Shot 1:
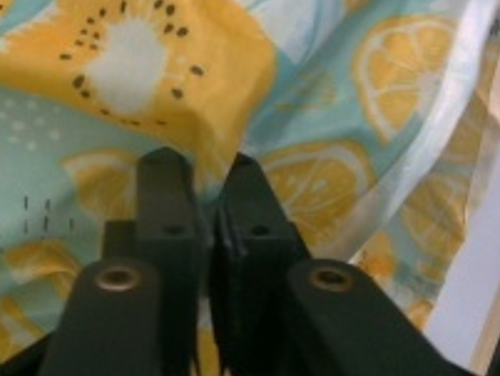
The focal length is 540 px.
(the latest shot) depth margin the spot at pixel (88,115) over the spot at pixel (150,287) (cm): 4
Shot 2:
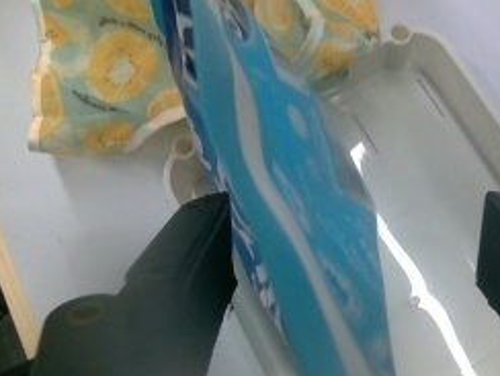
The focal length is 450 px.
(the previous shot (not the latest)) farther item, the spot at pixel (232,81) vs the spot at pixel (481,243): spot at pixel (481,243)
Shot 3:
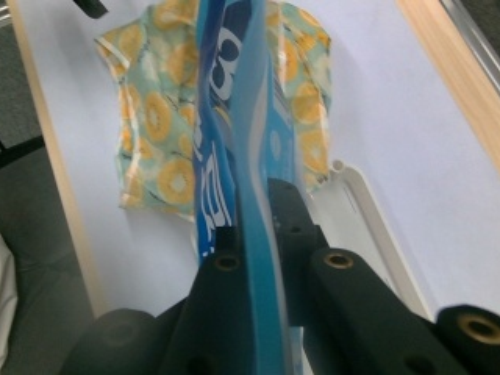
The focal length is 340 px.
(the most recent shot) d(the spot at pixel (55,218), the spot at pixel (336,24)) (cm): 52
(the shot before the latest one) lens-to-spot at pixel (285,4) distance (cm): 26
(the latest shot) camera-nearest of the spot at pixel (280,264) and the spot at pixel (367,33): spot at pixel (280,264)
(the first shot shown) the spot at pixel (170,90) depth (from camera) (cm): 10
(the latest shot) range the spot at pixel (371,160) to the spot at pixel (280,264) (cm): 38
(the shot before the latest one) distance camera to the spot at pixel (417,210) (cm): 29
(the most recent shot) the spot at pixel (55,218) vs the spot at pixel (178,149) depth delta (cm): 20
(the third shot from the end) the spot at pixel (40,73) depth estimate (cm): 10
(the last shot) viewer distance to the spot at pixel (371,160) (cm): 43
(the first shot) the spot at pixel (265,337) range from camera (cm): 9
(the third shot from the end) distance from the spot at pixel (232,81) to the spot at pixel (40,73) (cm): 4
